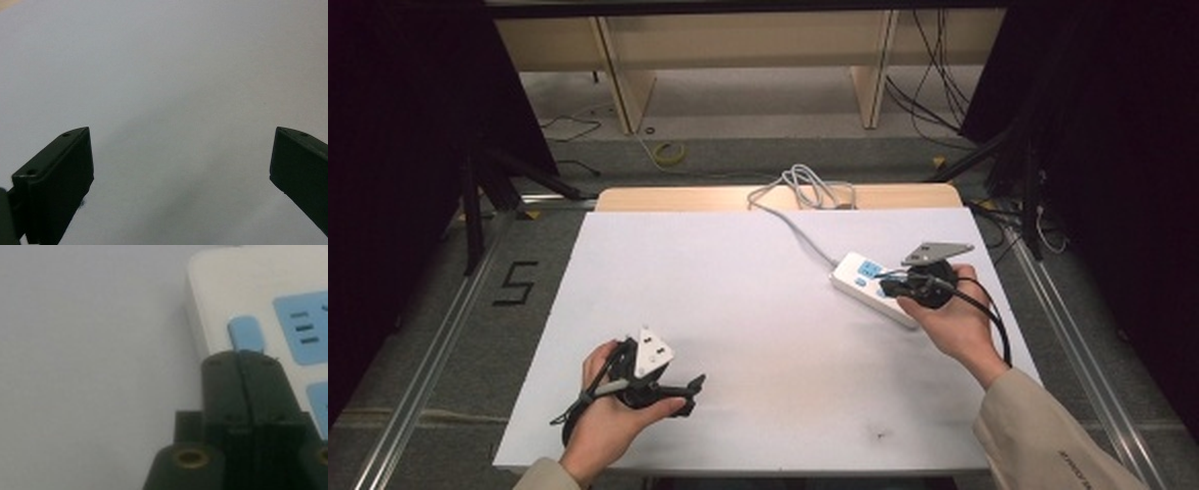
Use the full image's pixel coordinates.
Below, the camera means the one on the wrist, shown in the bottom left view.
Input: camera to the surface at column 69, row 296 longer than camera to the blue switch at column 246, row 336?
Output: yes
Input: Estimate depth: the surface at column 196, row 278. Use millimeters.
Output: 187 mm
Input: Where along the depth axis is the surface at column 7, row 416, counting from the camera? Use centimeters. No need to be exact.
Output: 19 cm
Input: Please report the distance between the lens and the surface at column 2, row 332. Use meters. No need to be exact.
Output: 0.21 m
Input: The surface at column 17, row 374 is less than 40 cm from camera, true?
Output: yes
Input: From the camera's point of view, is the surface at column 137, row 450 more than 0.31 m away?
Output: no
